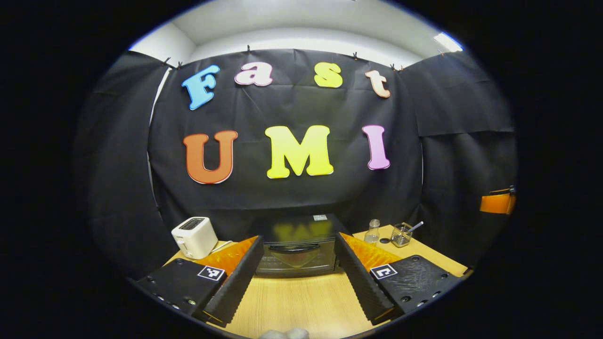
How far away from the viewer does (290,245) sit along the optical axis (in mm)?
345

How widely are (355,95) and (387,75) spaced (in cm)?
45.7

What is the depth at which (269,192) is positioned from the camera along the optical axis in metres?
0.70

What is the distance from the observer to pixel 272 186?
2.312ft

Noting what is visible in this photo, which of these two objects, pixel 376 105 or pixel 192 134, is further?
pixel 376 105

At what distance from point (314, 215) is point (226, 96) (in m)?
0.80

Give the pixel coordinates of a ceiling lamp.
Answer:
(445, 41)

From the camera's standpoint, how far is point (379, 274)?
0.06m

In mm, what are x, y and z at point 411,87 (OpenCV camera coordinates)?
(832, -723, 707)

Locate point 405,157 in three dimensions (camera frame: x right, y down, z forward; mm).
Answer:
(673, -109, 788)

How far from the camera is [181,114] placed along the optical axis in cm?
56.7

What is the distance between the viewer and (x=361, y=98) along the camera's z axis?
0.75 metres

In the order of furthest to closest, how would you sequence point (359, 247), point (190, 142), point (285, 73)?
point (285, 73) → point (190, 142) → point (359, 247)

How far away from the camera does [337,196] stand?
746 mm

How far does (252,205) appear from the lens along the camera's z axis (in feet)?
2.24

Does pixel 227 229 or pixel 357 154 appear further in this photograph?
pixel 357 154

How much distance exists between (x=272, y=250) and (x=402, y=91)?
1.30 m

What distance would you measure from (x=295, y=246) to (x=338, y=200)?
457 millimetres
